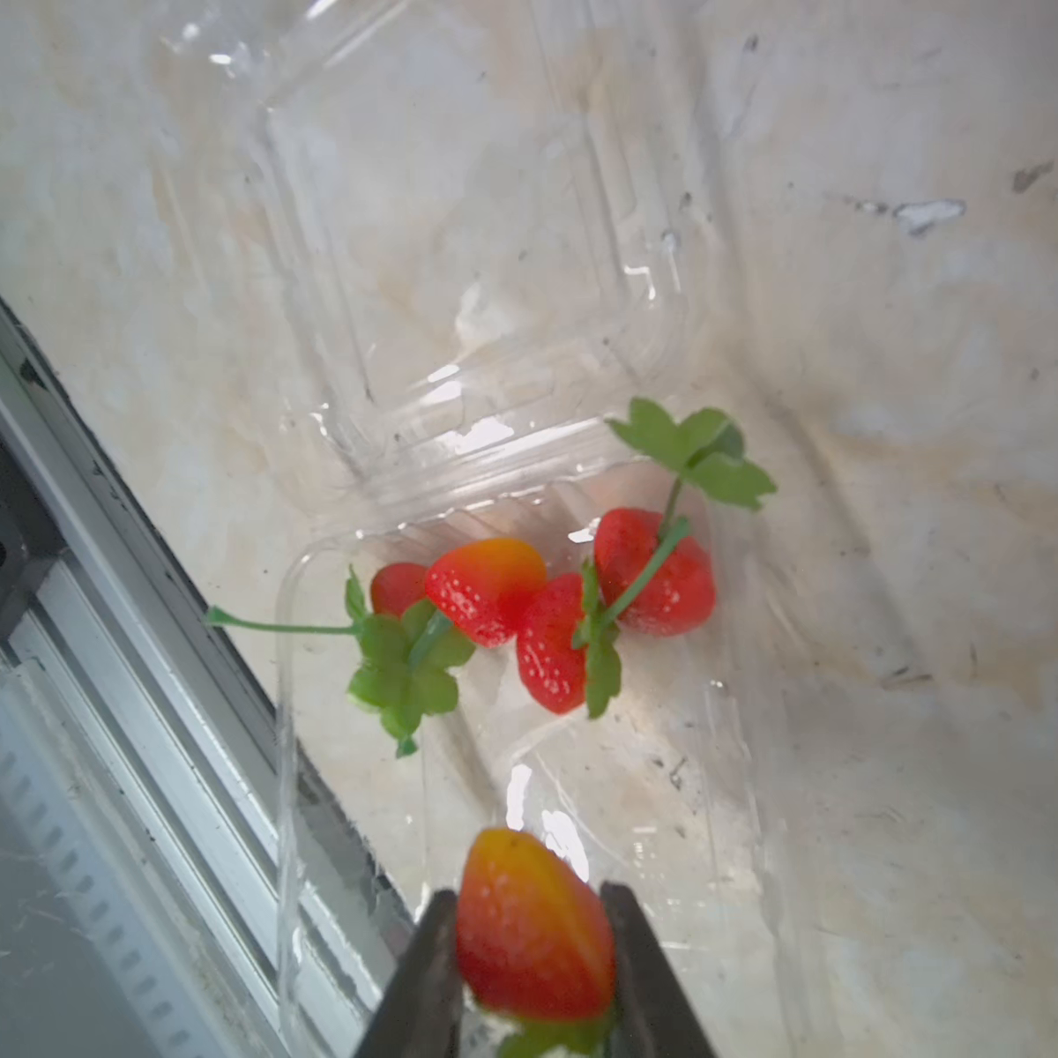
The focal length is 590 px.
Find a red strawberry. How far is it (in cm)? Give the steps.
Location: (538, 953)
Endpoints: (456, 925), (609, 925)
Span in the image = 609 - 456 = 153 px
Real span ≈ 2.1 cm
Depth = focal length * real span / span in the image = 590 * 2.1 / 153 = 8.1 cm
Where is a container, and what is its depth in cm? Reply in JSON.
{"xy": [461, 178], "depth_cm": 12.5}
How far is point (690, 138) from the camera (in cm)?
10.8
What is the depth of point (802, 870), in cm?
12.7
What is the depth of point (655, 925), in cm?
14.3
